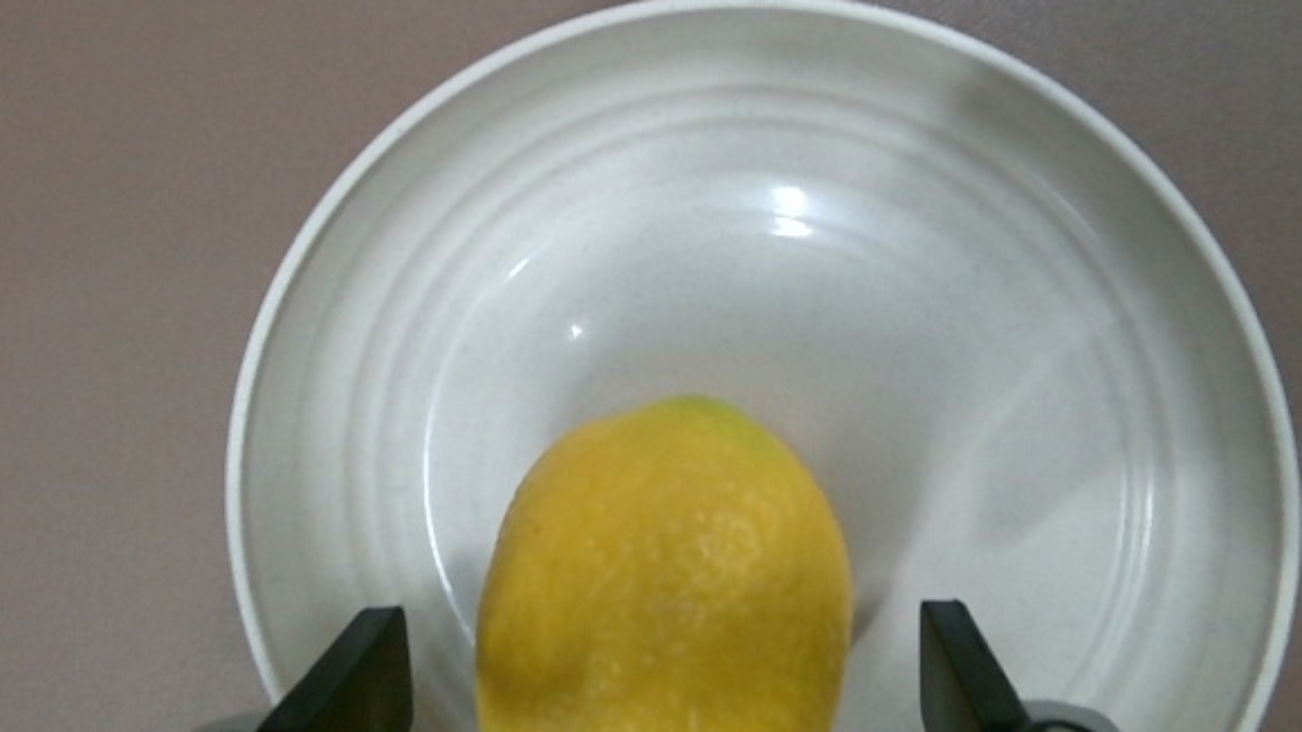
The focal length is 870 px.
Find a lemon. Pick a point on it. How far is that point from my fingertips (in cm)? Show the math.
Where the fingertips would meet: at (666, 616), depth ~ 16.4 cm
Lemon: at (665, 623), depth ~ 12.9 cm
Ahead = object depth - fingertip depth = 12.9 - 16.4 = -3.5 cm
Right of the fingertips ~ 0.2 cm
Down from the fingertips ~ -1.2 cm
Distance = sqrt(ahead**2 + right**2 + down**2) = sqrt((-3.5)**2 + 0.2**2 + (-1.2)**2) = 3.7 cm
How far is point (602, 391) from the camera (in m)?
0.179
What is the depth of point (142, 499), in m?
0.201
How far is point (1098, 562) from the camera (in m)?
0.171
